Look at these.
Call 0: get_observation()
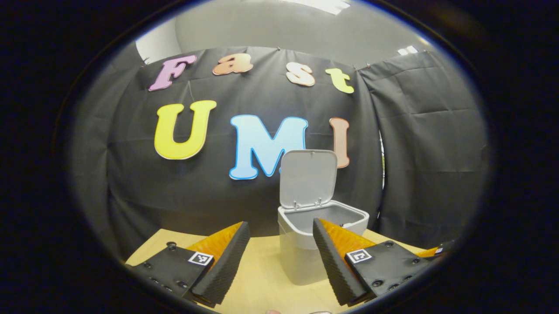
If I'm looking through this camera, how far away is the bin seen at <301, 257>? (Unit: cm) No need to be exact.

25 cm

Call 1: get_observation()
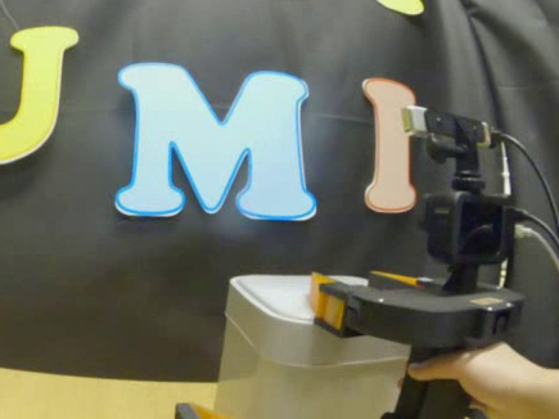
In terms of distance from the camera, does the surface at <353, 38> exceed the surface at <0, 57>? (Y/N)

Y

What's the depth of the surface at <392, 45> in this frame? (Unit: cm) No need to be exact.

92 cm

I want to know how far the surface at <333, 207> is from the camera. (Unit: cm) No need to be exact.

85 cm

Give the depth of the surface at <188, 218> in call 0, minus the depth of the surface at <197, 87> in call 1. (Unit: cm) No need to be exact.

-23 cm

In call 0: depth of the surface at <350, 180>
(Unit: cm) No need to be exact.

81 cm

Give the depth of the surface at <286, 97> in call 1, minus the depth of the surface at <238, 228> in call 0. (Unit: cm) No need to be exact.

70 cm

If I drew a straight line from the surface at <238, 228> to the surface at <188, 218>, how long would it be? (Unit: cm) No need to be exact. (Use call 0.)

64 cm

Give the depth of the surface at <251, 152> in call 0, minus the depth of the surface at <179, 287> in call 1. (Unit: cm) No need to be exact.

-14 cm

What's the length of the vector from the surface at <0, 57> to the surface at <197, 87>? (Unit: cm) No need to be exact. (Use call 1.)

40 cm

